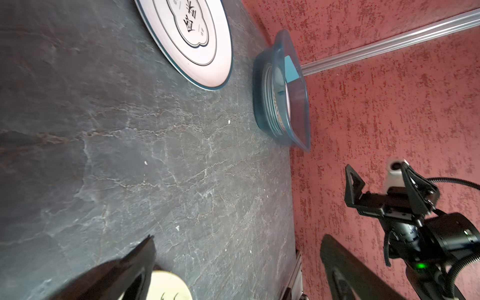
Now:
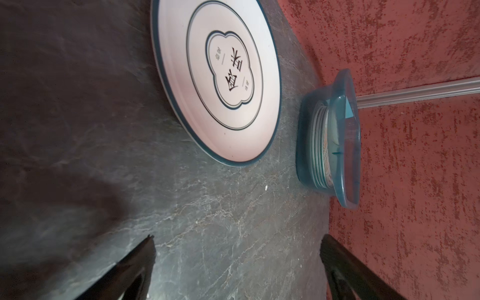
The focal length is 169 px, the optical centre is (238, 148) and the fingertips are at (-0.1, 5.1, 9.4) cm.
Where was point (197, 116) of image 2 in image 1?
[165, 42]
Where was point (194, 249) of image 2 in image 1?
[175, 145]
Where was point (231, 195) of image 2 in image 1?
[199, 116]
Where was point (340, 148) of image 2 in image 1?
[283, 88]
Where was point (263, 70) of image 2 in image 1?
[215, 23]
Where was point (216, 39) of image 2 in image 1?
out of view
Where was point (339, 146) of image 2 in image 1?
[283, 86]
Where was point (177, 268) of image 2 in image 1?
[164, 152]
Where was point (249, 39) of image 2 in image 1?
out of view
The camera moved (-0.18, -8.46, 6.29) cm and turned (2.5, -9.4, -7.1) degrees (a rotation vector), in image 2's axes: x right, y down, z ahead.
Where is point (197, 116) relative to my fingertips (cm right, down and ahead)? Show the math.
Match in image 1: (165, 42)
Lens distortion: small, but non-square pixels can throw off triangulation
Depth ≈ 14.3 cm
Right of the camera = (x - centre x) * depth / focal length = (197 - 238) * 14.3 / 169 = -3.5 cm
Down from the camera = (y - centre y) * depth / focal length = (116 - 148) * 14.3 / 169 = -2.7 cm
From the fingertips = (right, down, depth) - fingertips = (-3.5, -2.7, 14.3) - (-0.1, 5.1, 9.4) = (-3.4, -7.8, 4.9) cm
Between the fingers? no
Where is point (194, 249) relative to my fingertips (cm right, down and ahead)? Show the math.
Match in image 1: (175, 145)
Lens distortion: small
Without the rotation = (175, 145) rotated by (-2.5, 9.4, 7.1) degrees = (205, 147)
Parallax in y = 147 - 249 = -102 px
Pixels from centre = 147 - 148 = -1 px
Depth = (focal length * move down - pixels from centre * move ahead) / parallax = (169 * (-8.46) - (-1) * 6.29) / (-102) = (-1429.74 - (-6.29)) / (-102) = -1423.45 / (-102) = 14.0 cm
Right of the camera ≈ -3.6 cm
Down from the camera ≈ 7.8 cm
From the fingertips = (right, down, depth) - fingertips = (-3.6, 7.8, 14.0) - (-0.1, 5.1, 9.4) = (-3.5, 2.7, 4.6) cm
Between the fingers? no
